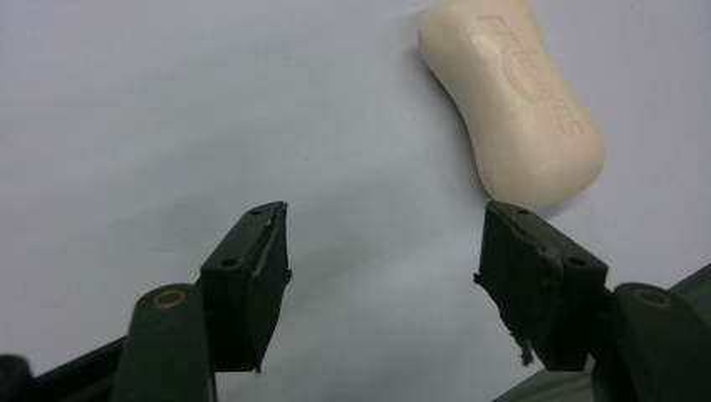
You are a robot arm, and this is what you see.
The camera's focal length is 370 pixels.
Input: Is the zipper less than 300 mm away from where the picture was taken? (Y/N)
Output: No zipper in view.
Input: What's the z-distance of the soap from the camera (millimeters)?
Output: 132 mm.
